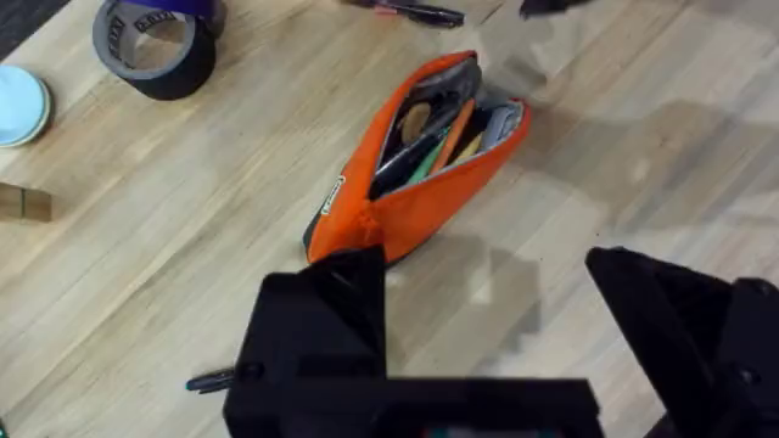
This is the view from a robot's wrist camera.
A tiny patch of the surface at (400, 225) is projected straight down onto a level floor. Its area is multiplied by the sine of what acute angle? 36 degrees.
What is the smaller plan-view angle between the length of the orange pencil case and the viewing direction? 39 degrees.
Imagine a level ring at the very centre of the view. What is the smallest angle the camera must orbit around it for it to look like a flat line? 83 degrees.
